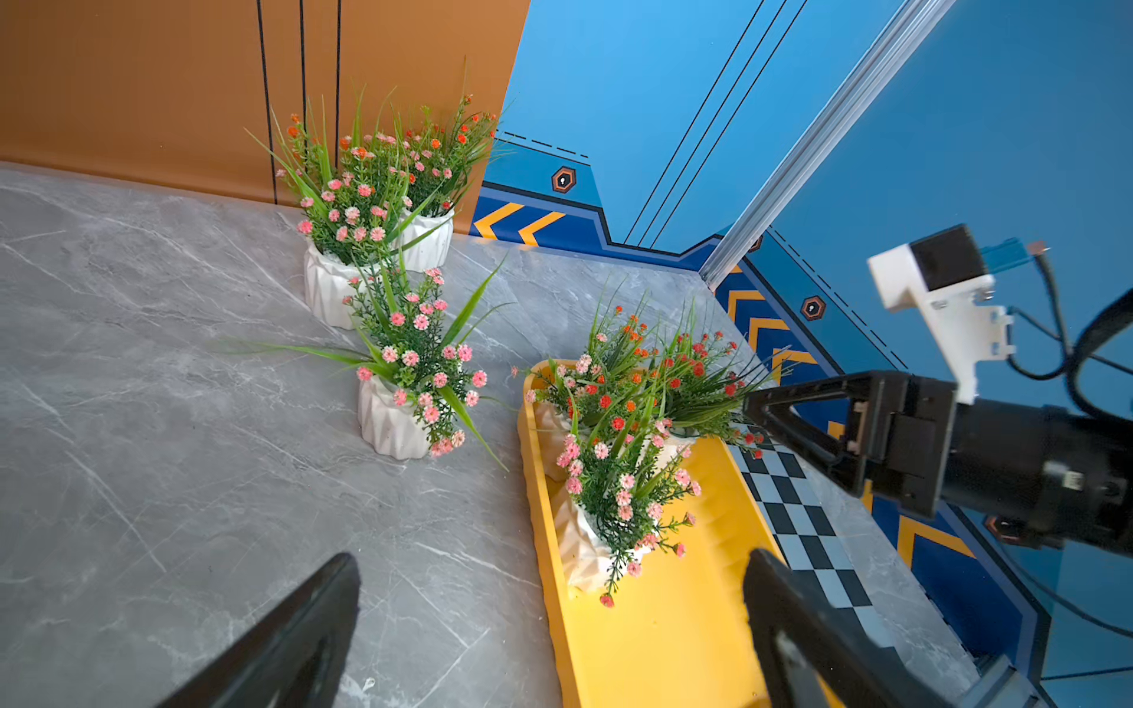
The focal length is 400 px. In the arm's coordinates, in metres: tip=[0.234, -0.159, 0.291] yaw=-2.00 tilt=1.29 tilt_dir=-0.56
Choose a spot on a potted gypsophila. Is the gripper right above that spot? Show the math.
Potted gypsophila: at (611, 524)
Where the gripper would land: (389, 707)
Gap right in the picture ≈ 0.124 m
Gap up in the picture ≈ 0.096 m
Picture right, in the arm's axes = (cos(yaw), sin(yaw)) = (cos(-2.00), sin(-2.00)) = (-0.416, -0.909)
Picture up, in the arm's axes = (-sin(yaw), cos(yaw)) = (0.909, -0.416)
Move = gap right · picture right + gap up · picture up = 0.124 · (-0.416, -0.909) + 0.096 · (0.909, -0.416) = (0.036, -0.153) m
New position = tip + move = (0.234, -0.159) + (0.036, -0.153) = (0.270, -0.312) m
Length of the move = √(0.036² + (-0.153)²) = 0.157 m
Lined up (within 0.02 m)? 0.157 ≥ 0.02, so no
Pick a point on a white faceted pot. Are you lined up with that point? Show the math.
White faceted pot: at (395, 433)
Where the gripper would land: (389, 707)
Gap right in the picture ≈ -0.048 m
Gap up in the picture ≈ 0.168 m
Picture right, in the arm's axes = (cos(yaw), sin(yaw)) = (cos(-2.00), sin(-2.00)) = (-0.416, -0.909)
Picture up, in the arm's axes = (-sin(yaw), cos(yaw)) = (0.909, -0.416)
Move = gap right · picture right + gap up · picture up = -0.048 · (-0.416, -0.909) + 0.168 · (0.909, -0.416) = (0.173, -0.026) m
New position = tip + move = (0.234, -0.159) + (0.173, -0.026) = (0.407, -0.185) m
Length of the move = √(0.173² + (-0.026)²) = 0.175 m
Lined up (within 0.02 m)? 0.175 ≥ 0.02, so no
